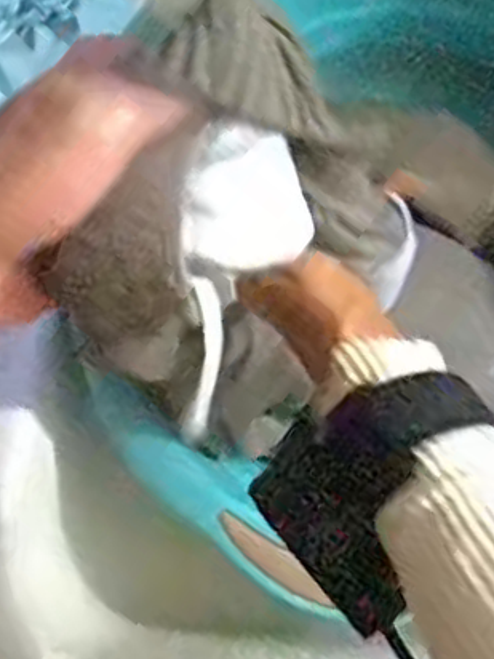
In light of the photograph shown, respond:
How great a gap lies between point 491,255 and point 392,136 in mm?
102

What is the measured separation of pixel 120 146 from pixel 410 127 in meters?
0.398

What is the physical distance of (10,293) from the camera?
287 millimetres

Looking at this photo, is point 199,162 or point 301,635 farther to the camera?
point 301,635

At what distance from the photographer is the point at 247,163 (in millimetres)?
267

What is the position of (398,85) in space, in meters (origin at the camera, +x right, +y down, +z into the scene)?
(0.099, -0.159, 0.615)

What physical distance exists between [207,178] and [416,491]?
11.7cm

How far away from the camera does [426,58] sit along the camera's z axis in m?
0.603

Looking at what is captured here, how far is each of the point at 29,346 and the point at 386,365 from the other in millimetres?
275

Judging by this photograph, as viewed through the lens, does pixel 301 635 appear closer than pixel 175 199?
No

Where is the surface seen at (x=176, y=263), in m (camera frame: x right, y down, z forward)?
(-0.019, -0.018, 0.262)

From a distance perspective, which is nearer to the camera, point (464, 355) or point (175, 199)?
point (175, 199)

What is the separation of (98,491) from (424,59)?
1.075ft

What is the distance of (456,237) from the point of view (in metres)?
0.621

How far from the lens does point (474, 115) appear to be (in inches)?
23.85

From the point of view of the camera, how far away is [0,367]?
0.546 m

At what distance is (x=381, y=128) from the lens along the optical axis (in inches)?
24.75

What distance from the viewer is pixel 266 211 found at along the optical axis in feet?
0.932

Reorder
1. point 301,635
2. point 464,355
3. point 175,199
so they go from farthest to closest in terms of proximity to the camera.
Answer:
point 464,355
point 301,635
point 175,199

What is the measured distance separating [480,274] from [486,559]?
356mm

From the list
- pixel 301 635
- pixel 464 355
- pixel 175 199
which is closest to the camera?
pixel 175 199

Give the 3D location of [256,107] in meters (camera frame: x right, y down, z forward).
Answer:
(0.002, -0.060, 0.259)

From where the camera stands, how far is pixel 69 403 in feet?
1.765
